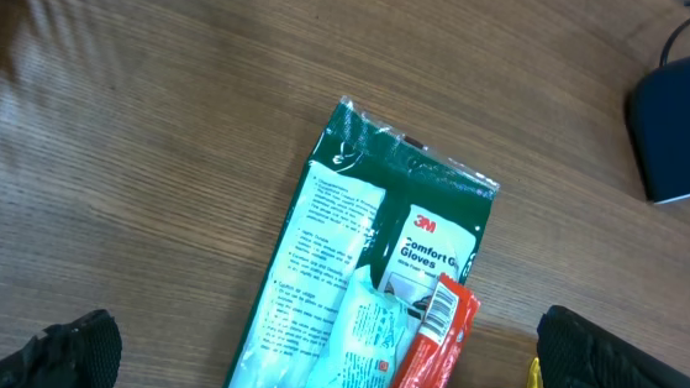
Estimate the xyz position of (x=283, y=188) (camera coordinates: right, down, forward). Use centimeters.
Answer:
(-4.0, -0.4, 25.5)

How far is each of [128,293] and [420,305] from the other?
6.88 inches

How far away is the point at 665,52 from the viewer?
39.9cm

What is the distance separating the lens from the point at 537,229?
327 mm

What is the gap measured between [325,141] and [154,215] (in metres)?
0.111

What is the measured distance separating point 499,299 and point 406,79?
179mm

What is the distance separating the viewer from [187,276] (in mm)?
228

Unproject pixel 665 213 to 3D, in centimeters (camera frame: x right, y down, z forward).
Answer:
(30.2, 1.8, 38.6)

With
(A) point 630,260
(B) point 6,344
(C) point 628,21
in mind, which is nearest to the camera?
(B) point 6,344

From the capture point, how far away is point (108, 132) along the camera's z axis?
222mm

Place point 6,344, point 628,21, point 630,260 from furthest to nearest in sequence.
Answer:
point 628,21, point 630,260, point 6,344

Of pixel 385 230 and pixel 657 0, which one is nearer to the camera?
pixel 385 230

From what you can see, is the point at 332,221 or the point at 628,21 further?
the point at 628,21

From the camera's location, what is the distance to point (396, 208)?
0.263 meters

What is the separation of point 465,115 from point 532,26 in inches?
4.59

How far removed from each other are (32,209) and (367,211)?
7.36 inches

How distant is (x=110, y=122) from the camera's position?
22.2 cm

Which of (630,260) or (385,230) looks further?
(630,260)

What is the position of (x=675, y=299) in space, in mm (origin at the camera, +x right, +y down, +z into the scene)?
(302, 97, 376)

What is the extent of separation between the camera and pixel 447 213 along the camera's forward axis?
27.8 centimetres

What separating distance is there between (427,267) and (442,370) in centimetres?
6.6

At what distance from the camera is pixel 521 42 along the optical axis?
0.346 metres

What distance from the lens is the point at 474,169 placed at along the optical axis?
31.2 cm
